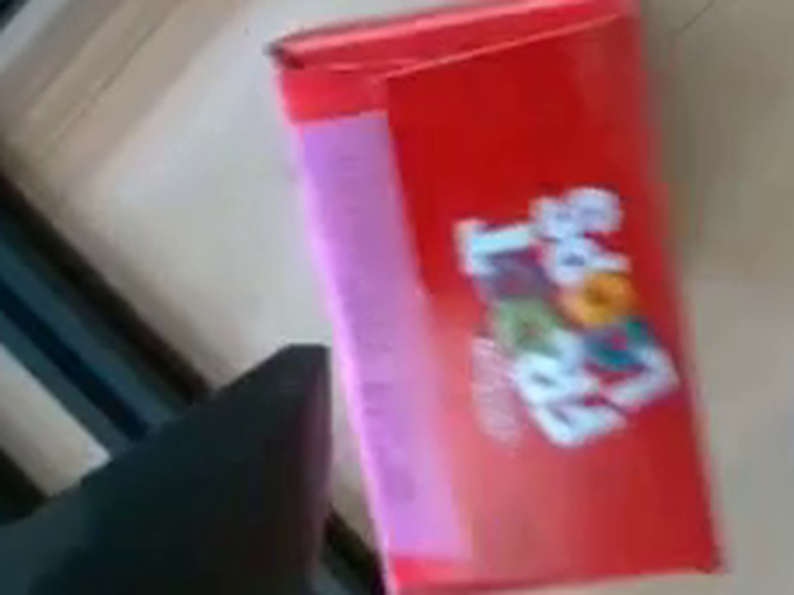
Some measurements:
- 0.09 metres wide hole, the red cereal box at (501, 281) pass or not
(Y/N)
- Y
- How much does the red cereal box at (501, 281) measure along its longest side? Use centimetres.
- 6.7 centimetres.
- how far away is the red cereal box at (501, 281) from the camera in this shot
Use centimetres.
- I'd say 12.2 centimetres.
